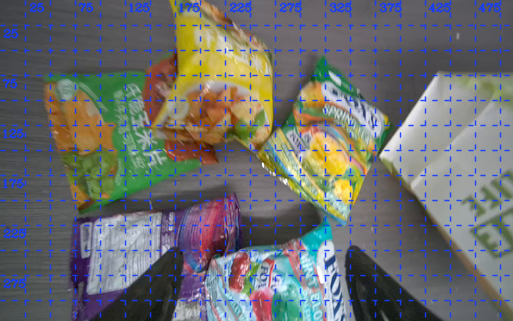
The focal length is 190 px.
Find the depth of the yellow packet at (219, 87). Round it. 17 centimeters
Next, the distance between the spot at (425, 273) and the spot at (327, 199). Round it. 18 centimeters
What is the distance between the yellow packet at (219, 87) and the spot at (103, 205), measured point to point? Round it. 17 centimeters
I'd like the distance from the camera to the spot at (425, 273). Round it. 25 centimeters
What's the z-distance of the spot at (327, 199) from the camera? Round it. 21 centimeters
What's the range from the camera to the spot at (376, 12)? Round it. 28 centimeters
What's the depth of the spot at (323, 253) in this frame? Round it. 20 centimeters
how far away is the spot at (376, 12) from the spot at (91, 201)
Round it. 45 centimeters
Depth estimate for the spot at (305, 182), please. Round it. 21 centimeters
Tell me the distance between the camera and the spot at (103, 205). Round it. 20 centimeters
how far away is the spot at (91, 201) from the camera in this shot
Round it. 19 centimeters
